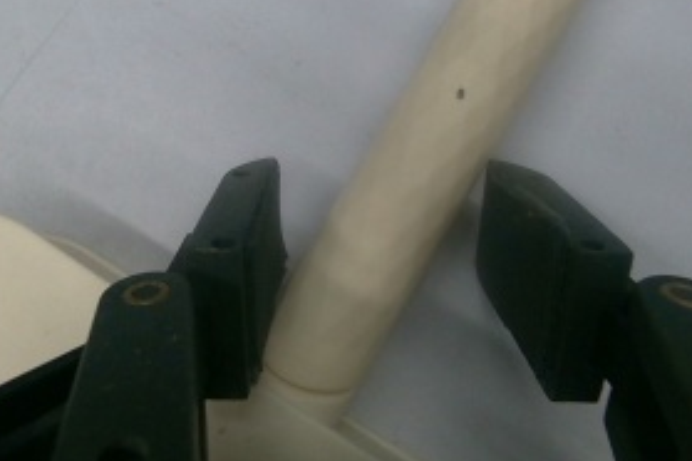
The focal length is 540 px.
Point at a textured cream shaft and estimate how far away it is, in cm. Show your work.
Pixel: (355, 278)
Endpoints: (398, 105), (486, 156)
Size in the image = sqrt((486 - 398)^2 + (156 - 105)^2) = 102 px
Real size ≈ 2.0 cm
Depth = focal length * real size / size in the image = 540 * 2.0 / 102 = 10.6 cm
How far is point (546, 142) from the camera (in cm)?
11.4
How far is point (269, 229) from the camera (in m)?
0.086
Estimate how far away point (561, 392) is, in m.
0.074
